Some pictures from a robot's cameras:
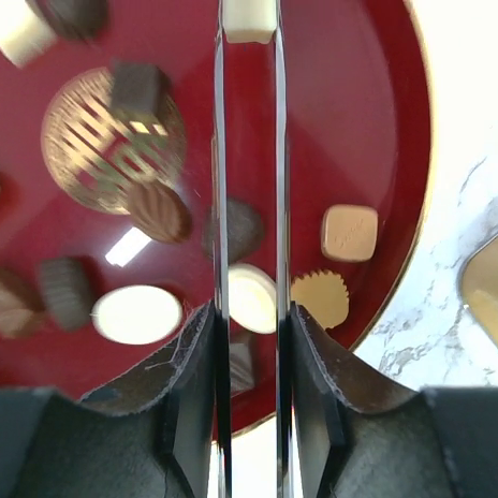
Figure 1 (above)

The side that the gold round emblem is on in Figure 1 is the left.
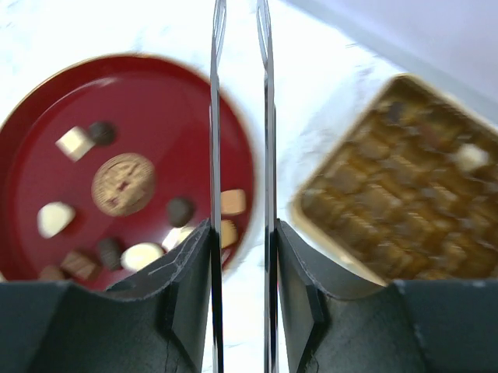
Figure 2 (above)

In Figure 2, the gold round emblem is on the left.
